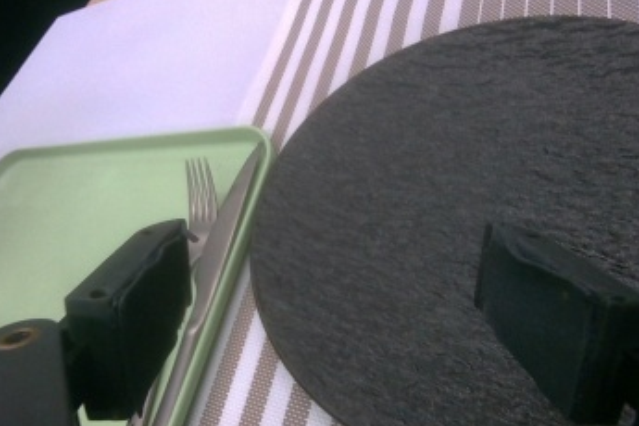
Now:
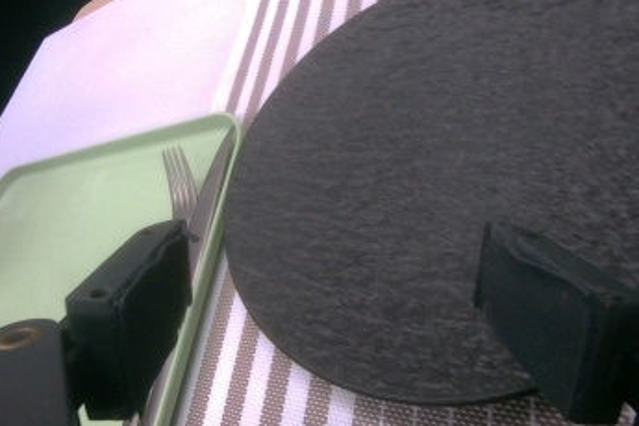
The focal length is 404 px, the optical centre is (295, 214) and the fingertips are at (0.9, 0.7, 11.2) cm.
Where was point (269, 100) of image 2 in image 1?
[305, 124]
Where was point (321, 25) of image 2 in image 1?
[359, 52]
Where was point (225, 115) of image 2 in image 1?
[253, 130]
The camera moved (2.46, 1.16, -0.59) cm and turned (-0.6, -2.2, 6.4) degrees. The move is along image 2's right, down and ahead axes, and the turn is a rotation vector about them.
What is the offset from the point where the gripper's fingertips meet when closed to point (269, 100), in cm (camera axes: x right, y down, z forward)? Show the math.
Same point in image 1: (305, 124)
Lens distortion: small
Corrected for the turn = (305, 124) rotated by (0.6, 2.2, -6.4) degrees = (310, 118)
Parallax in x = 310 - 269 = 41 px
Pixels from centre = 310 - 295 = 15 px
Depth = (focal length × move right - pixels from centre × move ahead) / parallax = (404 × 2.46 - 15 × (-0.59)) / 41 = (993.84 - (-8.85)) / 41 = 1002.69 / 41 = 24.5 cm
Right of the camera = (x - centre x) × depth / focal length = (269 - 295) × 24.5 / 404 = -1.6 cm
Down from the camera = (y - centre y) × depth / focal length = (100 - 214) × 24.5 / 404 = -6.9 cm
From the fingertips = (right, down, depth) - fingertips = (-1.6, -6.9, 24.5) - (0.9, 0.7, 11.2) = (-2.5, -7.6, 13.3) cm
Between the fingers? no
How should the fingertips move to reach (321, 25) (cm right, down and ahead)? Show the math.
Same point in image 1: (359, 52)
Lens distortion: small
Corrected for the turn = (359, 52) rotated by (0.6, 2.2, -6.4) degrees = (356, 39)
Parallax in x = 356 - 321 = 35 px
Pixels from centre = 356 - 295 = 61 px
Depth = (focal length × move right - pixels from centre × move ahead) / parallax = (404 × 2.46 - 61 × (-0.59)) / 35 = (993.84 - (-35.99)) / 35 = 1029.83 / 35 = 29.4 cm
Right of the camera = (x - centre x) × depth / focal length = (321 - 295) × 29.4 / 404 = 1.9 cm
Down from the camera = (y - centre y) × depth / focal length = (25 - 214) × 29.4 / 404 = -13.8 cm
From the fingertips = (right, down, depth) - fingertips = (1.9, -13.8, 29.4) - (0.9, 0.7, 11.2) = (1.0, -14.5, 18.2) cm
Between the fingers? no
